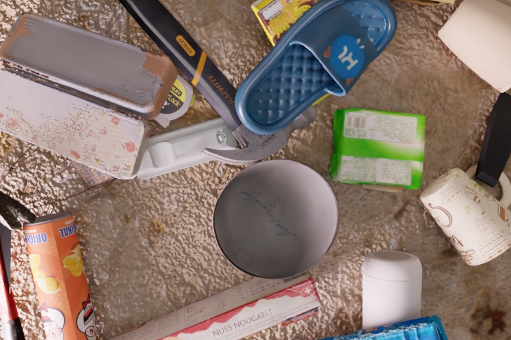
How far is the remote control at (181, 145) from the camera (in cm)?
75.4
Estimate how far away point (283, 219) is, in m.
0.71
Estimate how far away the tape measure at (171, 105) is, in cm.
75.3
